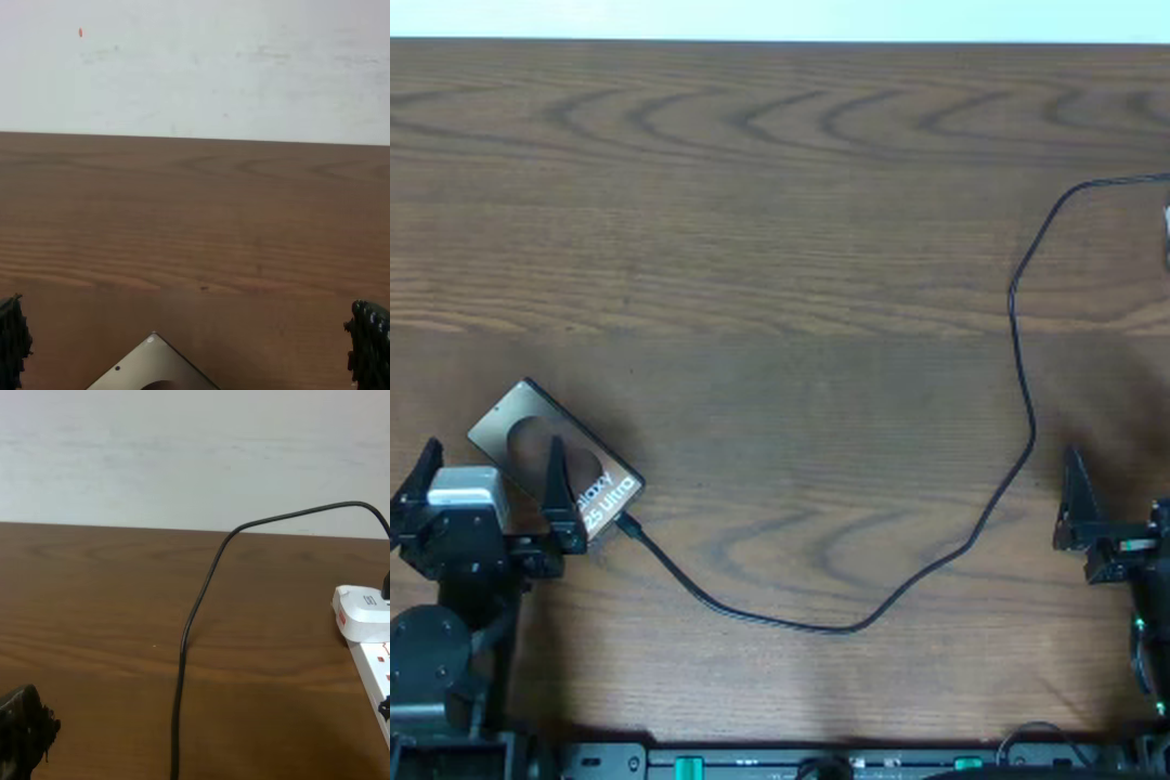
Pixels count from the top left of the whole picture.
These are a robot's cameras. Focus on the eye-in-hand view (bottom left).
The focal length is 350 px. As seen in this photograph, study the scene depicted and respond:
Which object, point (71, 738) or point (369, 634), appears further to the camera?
point (369, 634)

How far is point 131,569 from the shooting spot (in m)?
0.507

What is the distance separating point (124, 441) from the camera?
0.563 metres

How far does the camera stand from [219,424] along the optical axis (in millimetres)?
531

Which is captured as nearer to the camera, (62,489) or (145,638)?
(145,638)

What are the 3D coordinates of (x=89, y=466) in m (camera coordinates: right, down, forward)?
(-0.176, -0.198, 0.593)

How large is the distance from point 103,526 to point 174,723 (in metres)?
0.436

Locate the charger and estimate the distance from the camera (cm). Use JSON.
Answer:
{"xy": [199, 596], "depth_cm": 41.7}

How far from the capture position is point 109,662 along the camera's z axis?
34.8 cm

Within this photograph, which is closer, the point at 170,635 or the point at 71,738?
the point at 71,738

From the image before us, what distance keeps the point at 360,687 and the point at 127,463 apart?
47.6cm

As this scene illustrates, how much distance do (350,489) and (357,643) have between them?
319 mm

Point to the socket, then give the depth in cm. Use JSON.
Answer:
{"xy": [385, 664], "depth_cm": 30.3}

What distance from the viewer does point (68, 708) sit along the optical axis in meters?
0.304

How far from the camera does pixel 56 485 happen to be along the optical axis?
2.032 feet

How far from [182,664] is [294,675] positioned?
0.350 ft

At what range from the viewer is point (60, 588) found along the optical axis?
46.5 centimetres

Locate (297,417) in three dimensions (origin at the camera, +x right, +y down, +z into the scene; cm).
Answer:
(15.2, -24.8, 51.1)

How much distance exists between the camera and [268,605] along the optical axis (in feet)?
1.395
